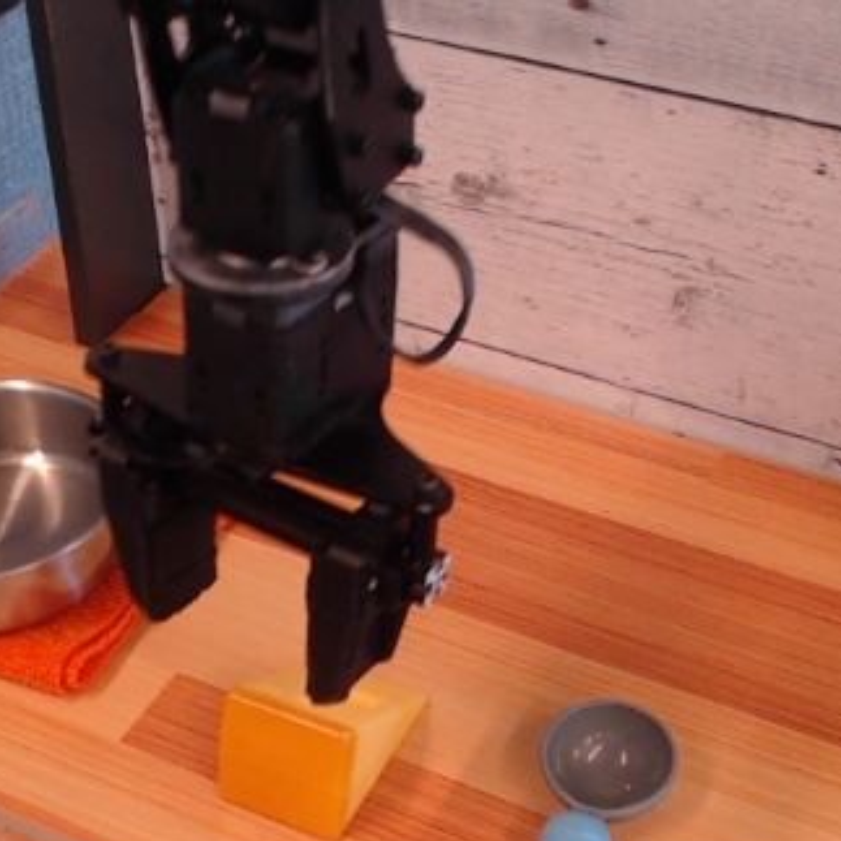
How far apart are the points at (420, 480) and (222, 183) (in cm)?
7.6
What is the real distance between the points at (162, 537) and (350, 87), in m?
0.14
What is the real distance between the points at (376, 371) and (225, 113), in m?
0.08
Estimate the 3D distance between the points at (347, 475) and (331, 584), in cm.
2.6
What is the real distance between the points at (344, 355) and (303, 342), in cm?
1.9
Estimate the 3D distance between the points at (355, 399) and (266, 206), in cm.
6.3
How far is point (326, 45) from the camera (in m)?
0.29
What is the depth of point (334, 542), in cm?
35.5
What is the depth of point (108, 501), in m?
0.39
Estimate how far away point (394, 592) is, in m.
0.37
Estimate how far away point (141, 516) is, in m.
0.39
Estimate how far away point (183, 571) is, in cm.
41.4
